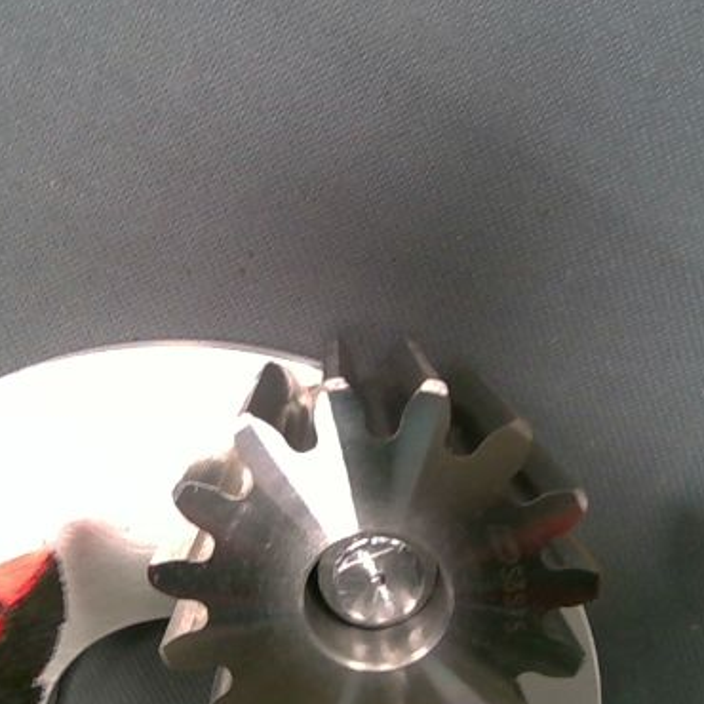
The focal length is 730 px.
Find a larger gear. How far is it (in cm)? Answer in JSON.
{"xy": [377, 577], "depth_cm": 8.2}
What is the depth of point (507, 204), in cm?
10.7
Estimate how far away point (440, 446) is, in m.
0.07
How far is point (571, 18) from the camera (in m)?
0.10
